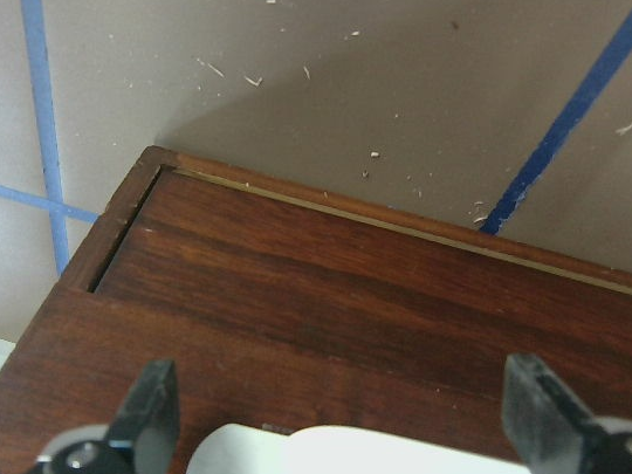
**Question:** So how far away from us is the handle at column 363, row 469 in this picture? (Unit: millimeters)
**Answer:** 188 mm

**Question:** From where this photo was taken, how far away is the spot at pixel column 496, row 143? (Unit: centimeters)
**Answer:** 25.0 cm

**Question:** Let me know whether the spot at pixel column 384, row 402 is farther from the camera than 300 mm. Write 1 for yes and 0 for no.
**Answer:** 0

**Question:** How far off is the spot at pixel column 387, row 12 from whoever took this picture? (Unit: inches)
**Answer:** 8.5 in

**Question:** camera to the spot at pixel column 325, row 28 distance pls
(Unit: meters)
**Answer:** 0.224 m

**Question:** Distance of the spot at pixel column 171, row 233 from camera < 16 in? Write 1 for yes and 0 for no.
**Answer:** 1

